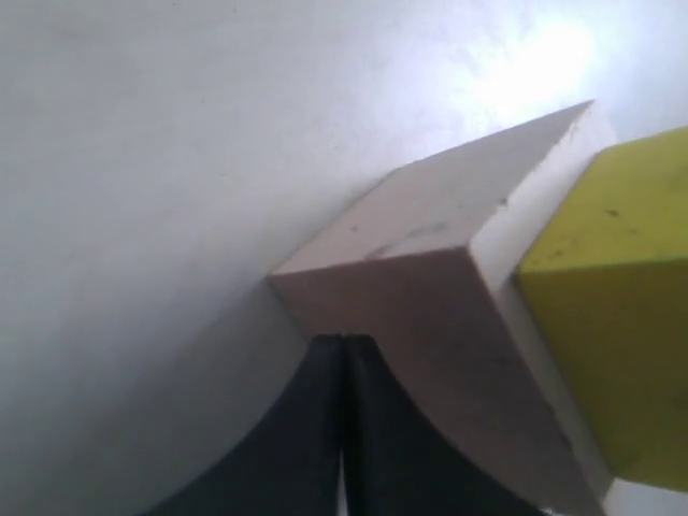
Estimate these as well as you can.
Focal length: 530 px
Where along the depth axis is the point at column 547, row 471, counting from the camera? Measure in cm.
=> 13.0 centimetres
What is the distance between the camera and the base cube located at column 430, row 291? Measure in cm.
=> 12.2 centimetres
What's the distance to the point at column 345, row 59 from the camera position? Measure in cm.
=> 20.6 centimetres
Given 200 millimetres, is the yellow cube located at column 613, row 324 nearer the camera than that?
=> yes
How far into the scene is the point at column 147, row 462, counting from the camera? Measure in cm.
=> 14.1 centimetres
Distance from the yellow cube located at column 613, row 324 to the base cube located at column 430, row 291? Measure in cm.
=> 3.7 centimetres
